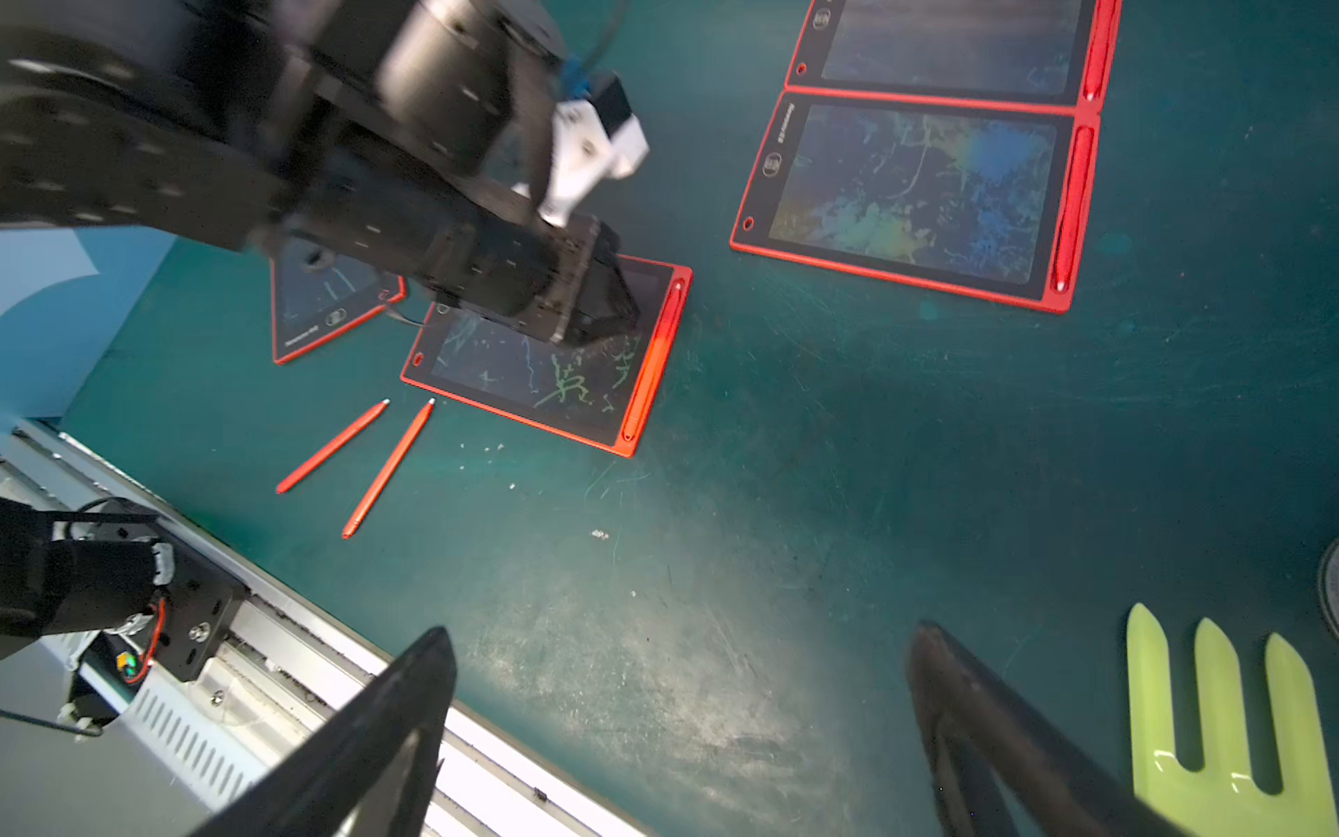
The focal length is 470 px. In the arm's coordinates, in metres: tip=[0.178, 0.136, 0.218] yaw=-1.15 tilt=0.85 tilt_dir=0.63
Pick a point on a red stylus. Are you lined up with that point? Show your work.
Red stylus: pixel (657, 348)
Going straight down, the gripper lands at: (760, 612)
Error right in the image: about -0.066 m
Error up in the image: about 0.171 m
Image right, in the arm's axes = (cos(yaw), sin(yaw)) = (cos(-1.15), sin(-1.15)) = (0.408, -0.913)
Image up, in the arm's axes = (-sin(yaw), cos(yaw)) = (0.913, 0.408)
Move = error right * image right + error up * image up = -0.066 * (0.408, -0.913) + 0.171 * (0.913, 0.408) = (0.129, 0.130) m
New position = tip + move = (0.178, 0.136) + (0.129, 0.130) = (0.307, 0.266) m
Length of the move = sqrt(0.129^2 + 0.130^2) = 0.183 m
Lined up (within 0.02 m)? 0.183 >= 0.02, so no
